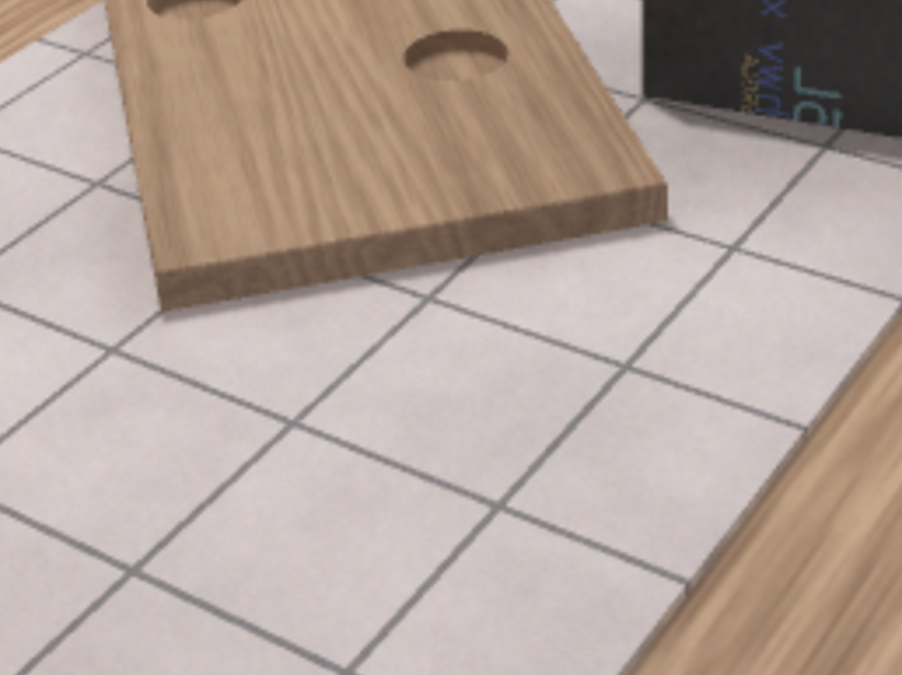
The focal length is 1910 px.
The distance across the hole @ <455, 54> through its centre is 1.0 inches.
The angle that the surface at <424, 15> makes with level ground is 1 degree.
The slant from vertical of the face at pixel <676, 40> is 0 degrees.
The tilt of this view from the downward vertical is 53 degrees.
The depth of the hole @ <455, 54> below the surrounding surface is 0.2 inches.
